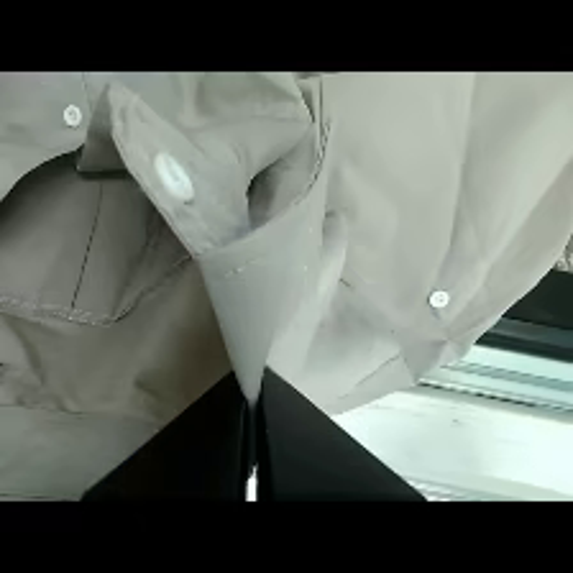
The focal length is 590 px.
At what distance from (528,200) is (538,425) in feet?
0.631

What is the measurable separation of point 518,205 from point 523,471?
227 mm

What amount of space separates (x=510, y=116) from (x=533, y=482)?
0.922 ft

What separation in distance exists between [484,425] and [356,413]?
0.095 meters

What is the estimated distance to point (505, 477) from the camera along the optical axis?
1.478 ft

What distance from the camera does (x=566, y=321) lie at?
0.403 meters

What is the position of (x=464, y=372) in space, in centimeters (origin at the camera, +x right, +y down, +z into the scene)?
(15.6, 4.0, 42.4)

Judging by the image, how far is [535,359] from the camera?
1.363 feet

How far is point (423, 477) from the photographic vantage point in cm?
45.7

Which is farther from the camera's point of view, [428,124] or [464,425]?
[464,425]

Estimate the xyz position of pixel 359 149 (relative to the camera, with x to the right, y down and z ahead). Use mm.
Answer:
(59, -90, 315)

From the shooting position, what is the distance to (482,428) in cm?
43.8

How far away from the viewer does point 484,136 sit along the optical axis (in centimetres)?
31.8

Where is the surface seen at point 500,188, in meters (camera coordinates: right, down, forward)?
(0.137, -0.070, 0.319)

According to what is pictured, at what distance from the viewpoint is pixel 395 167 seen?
319 mm

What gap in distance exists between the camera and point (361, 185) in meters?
0.318

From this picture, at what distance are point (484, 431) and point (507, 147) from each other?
0.218m

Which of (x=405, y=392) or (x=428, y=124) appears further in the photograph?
(x=405, y=392)

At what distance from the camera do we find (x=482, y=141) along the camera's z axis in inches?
12.53

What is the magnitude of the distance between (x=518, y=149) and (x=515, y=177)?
1.5cm
